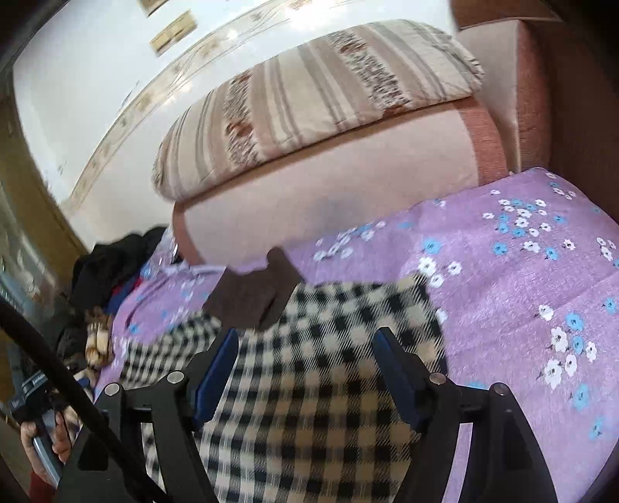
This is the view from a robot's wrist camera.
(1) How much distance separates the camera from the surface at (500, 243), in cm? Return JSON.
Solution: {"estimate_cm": 23.6}
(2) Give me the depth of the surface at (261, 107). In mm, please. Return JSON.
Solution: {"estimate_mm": 377}
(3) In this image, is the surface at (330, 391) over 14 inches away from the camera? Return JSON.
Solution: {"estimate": false}
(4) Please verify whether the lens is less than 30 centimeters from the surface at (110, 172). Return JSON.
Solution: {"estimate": false}
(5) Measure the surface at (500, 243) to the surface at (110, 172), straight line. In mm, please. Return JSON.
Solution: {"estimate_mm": 1250}
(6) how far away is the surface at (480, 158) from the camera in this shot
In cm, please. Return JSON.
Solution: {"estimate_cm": 33.4}
